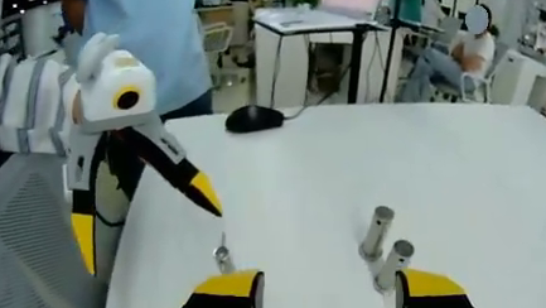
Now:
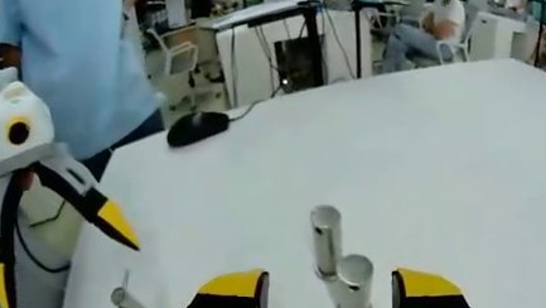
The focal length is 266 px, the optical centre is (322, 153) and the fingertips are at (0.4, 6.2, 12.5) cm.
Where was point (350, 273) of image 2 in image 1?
[402, 250]
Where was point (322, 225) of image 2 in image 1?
[381, 219]
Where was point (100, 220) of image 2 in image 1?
[191, 188]
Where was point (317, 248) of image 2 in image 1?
[369, 235]
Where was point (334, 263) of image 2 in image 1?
[378, 248]
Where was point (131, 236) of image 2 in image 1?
[218, 205]
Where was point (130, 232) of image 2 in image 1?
[217, 202]
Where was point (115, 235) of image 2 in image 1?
[203, 203]
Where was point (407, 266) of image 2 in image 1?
[414, 267]
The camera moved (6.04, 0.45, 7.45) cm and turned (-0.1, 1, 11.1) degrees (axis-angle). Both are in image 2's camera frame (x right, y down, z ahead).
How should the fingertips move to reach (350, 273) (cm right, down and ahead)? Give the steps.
Same point in image 1: (402, 250)
Lens distortion: too large to triangulate
Estimated depth ≈ 12.5 cm
Right of the camera ≈ 1.5 cm
Down from the camera ≈ 6.1 cm
Offset = (right, down, depth) − fingertips = (1.5, 6.1, 12.5) − (0.4, 6.2, 12.5) = (1.1, -0.1, 0.0) cm
Would the fingertips close on that exact spot? yes
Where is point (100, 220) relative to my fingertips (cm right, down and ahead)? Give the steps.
Same point in image 1: (191, 188)
Lens distortion: too large to triangulate
Estimated depth ≈ 16.1 cm
Right of the camera ≈ -18.9 cm
Down from the camera ≈ 5.7 cm
Offset = (right, down, depth) − fingertips = (-18.9, 5.7, 16.1) − (0.4, 6.2, 12.5) = (-19.3, -0.5, 3.6) cm
Would the fingertips close on that exact spot? no
